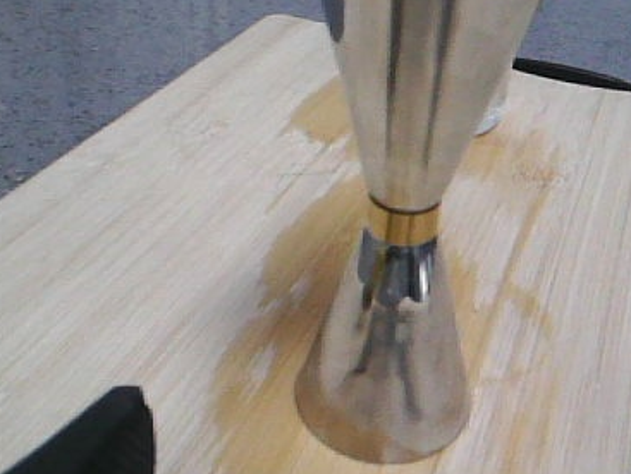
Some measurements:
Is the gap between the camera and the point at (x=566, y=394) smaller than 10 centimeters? No
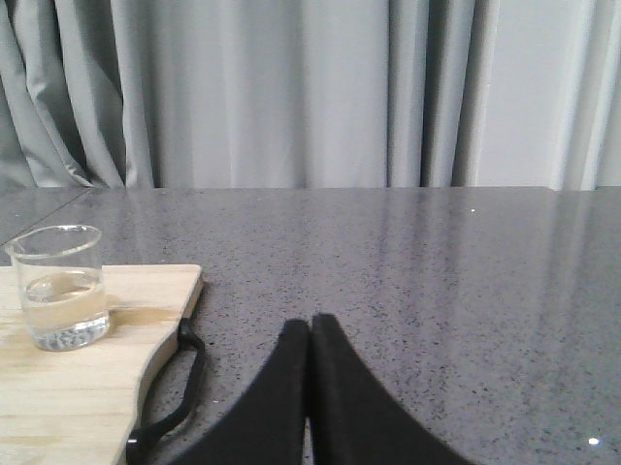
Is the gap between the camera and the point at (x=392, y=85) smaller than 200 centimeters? Yes
